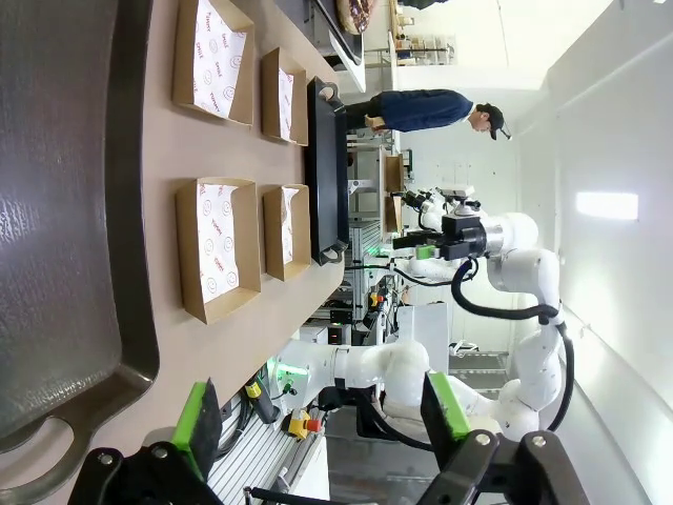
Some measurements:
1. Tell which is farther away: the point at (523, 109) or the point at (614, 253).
The point at (523, 109).
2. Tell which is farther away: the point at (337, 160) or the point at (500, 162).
The point at (500, 162).
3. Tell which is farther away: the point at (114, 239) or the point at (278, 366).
The point at (278, 366).
